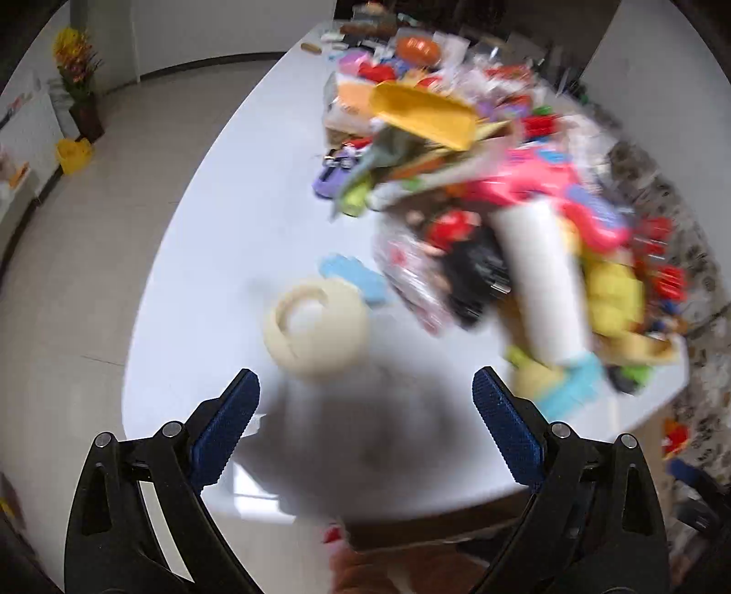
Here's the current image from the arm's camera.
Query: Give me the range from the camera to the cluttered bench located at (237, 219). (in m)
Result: The cluttered bench located at (237, 219) sits about 0.207 metres away.
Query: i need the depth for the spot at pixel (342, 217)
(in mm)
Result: 225 millimetres or so.
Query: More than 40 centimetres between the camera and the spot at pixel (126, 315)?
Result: Yes
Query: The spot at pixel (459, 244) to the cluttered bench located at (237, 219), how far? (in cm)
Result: ~17.1 centimetres
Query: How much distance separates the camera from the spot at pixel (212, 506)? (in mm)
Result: The spot at pixel (212, 506) sits about 113 millimetres away.
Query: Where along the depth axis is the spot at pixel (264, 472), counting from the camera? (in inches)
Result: About 5.2 inches.
